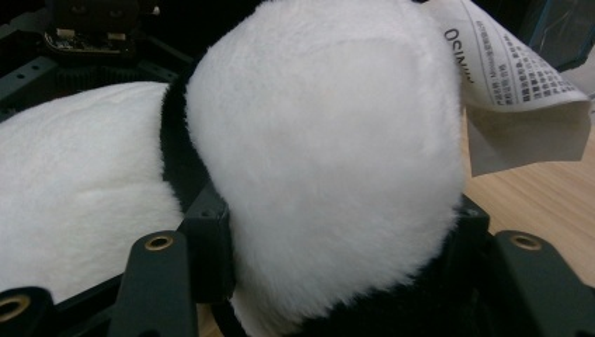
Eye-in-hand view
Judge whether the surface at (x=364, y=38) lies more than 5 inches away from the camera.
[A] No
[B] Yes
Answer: [A] No
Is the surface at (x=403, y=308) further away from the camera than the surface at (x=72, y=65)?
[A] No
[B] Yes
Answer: [A] No
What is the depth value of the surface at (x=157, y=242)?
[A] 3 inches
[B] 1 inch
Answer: [A] 3 inches
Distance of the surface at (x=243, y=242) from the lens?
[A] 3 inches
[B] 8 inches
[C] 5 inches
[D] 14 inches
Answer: [A] 3 inches
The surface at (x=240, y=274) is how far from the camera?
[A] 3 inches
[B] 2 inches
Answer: [A] 3 inches
